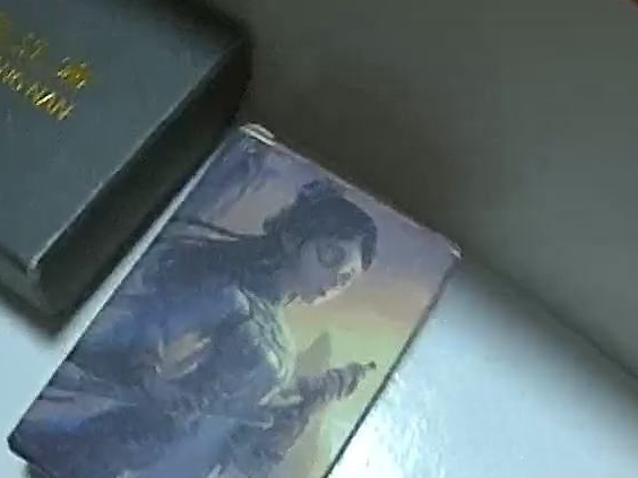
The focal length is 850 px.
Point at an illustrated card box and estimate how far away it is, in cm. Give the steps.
Location: (207, 400)
Endpoints: (123, 282), (351, 433)
Size in pixels = sqrt((351 - 123)^2 + (433 - 282)^2) = 273 px
True size ≈ 5.6 cm
Depth = focal length * true size / size in pixels = 850 * 5.6 / 273 = 17.4 cm
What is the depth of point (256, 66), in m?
0.188
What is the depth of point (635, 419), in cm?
18.6
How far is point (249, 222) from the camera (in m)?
0.179
